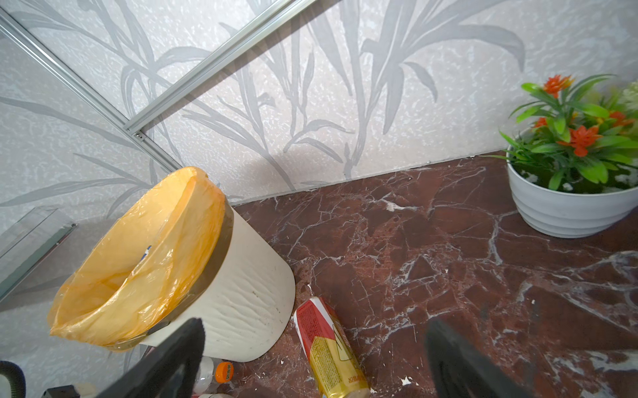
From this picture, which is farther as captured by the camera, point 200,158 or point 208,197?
point 200,158

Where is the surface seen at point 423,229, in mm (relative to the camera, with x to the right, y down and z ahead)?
(217, 52, 429)

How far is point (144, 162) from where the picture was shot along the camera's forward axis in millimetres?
769

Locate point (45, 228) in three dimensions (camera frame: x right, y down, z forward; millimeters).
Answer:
(-596, 58, 502)

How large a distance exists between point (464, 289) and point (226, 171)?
2.392 feet

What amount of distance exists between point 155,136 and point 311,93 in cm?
57.2

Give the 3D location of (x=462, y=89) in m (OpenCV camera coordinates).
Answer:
(0.279, -0.191, 0.411)

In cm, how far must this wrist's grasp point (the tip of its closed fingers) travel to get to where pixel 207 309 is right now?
28.9

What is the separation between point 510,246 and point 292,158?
0.51 meters

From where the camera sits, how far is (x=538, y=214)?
0.30m

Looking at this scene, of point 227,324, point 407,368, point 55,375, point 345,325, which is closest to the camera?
point 407,368

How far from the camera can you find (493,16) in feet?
1.09

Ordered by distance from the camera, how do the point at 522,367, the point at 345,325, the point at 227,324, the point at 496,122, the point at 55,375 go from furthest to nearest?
1. the point at 55,375
2. the point at 496,122
3. the point at 345,325
4. the point at 227,324
5. the point at 522,367

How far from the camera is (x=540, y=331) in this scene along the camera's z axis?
0.903 ft

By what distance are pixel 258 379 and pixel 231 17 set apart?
644mm

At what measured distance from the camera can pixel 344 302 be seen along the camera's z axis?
42.4cm

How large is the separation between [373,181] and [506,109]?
0.28 meters

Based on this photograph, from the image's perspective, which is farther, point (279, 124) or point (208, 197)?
point (279, 124)

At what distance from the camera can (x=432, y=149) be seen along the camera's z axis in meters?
0.51

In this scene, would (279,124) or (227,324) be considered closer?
(227,324)

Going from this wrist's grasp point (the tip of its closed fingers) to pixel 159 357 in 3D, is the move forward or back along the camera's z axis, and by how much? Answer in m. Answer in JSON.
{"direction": "back", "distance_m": 0.024}

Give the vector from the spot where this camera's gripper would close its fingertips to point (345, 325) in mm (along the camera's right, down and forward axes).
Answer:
(64, 158, 305)

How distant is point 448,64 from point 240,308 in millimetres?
525

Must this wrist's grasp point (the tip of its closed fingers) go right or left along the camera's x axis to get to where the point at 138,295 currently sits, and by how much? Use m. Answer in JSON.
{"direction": "left", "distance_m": 0.198}

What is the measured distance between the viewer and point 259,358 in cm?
44.7

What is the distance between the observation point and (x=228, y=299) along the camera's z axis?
0.34m

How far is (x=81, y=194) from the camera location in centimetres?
63.2
